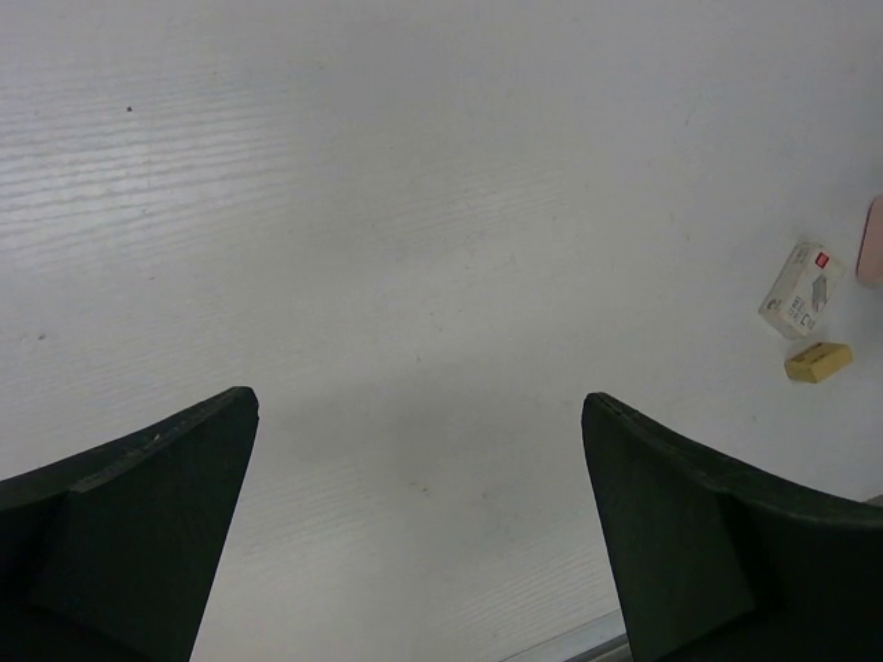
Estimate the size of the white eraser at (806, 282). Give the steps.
Actual size ≈ 5.7 cm
Endpoints: (779, 330), (825, 250)
Size in pixels = √((825 − 779)² + (330 − 250)²) = 92 px
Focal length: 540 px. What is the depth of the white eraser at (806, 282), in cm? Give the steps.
Distance from the camera = focal length × actual size ÷ size in pixels = 540 × 5.7 ÷ 92 = 33.5 cm
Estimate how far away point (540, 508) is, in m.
0.32
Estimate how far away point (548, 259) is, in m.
0.30
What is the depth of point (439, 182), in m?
0.28
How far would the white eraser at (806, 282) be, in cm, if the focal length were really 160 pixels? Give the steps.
Distance from the camera = focal length × actual size ÷ size in pixels = 160 × 5.7 ÷ 92 = 9.9 cm
